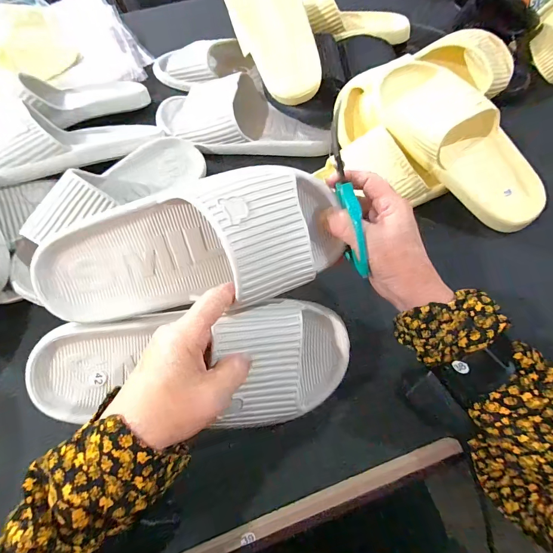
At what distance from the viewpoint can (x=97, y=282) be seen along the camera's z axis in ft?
0.93

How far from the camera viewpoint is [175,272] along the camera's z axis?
0.29 m

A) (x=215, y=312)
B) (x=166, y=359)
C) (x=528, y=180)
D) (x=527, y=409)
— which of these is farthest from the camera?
(x=528, y=180)

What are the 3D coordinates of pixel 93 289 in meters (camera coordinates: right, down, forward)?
(-0.151, 0.011, 0.285)

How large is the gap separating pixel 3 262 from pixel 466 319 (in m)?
0.45

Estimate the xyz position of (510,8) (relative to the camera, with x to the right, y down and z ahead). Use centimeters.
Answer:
(36.9, -42.3, 54.4)

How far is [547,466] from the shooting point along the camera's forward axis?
25.9 centimetres

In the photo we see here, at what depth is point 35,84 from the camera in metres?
0.53

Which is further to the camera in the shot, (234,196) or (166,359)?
(234,196)

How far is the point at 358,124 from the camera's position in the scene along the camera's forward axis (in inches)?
19.04

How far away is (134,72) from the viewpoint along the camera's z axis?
2.013ft

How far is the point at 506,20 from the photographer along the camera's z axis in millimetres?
554

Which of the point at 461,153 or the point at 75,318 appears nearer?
the point at 75,318

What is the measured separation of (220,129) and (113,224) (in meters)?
0.29

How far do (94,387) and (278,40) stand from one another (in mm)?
488

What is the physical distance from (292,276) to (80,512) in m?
0.20

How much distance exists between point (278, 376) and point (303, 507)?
133 millimetres

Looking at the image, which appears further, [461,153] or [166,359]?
[461,153]

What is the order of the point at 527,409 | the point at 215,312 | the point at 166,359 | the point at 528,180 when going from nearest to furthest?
the point at 166,359 → the point at 215,312 → the point at 527,409 → the point at 528,180

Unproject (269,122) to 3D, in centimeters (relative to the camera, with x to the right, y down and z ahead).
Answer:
(-1.0, -23.4, 52.4)

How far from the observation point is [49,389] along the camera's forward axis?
0.29 m

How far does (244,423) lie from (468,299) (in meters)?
0.21

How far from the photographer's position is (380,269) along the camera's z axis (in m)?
0.30
